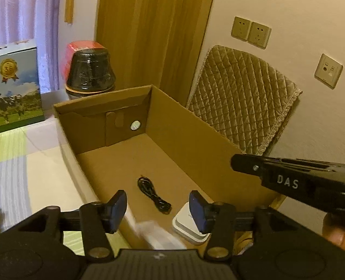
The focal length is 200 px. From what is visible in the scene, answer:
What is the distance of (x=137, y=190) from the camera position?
14.27 inches

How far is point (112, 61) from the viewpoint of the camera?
2.154 feet

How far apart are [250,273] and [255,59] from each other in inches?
29.18

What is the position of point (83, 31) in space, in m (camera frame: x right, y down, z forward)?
(-0.334, -0.422, 0.643)

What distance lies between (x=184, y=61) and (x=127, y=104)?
570mm

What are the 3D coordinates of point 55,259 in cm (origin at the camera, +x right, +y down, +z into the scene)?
(-3.6, 3.8, 4.8)

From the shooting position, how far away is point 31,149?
1.216 feet

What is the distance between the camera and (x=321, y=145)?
1.895ft

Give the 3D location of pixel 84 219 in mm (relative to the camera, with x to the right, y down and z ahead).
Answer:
(-39, 36, 80)

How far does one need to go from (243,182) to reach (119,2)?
623mm

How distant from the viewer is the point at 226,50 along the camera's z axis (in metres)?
0.73

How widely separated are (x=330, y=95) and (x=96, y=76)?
0.70 metres

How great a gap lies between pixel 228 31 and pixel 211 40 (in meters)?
0.10

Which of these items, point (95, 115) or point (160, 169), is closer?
point (95, 115)

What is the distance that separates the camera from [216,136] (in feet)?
1.07

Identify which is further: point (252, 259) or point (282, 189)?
point (282, 189)

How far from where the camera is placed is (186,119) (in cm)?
36.9

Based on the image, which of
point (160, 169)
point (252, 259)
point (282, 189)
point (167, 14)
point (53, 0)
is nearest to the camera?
point (252, 259)

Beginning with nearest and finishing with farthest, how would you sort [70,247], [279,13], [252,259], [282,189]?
1. [252,259]
2. [282,189]
3. [70,247]
4. [279,13]

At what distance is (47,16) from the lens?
0.93 metres

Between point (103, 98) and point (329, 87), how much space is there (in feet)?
2.19

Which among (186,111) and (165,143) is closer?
(186,111)

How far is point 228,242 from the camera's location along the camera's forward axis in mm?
66
